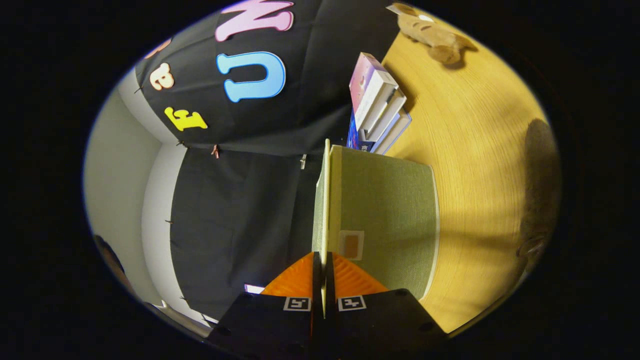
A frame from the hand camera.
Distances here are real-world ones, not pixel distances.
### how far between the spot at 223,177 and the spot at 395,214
123.8 cm.

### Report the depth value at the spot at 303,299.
6.3 cm.

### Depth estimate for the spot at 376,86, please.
23.0 cm.

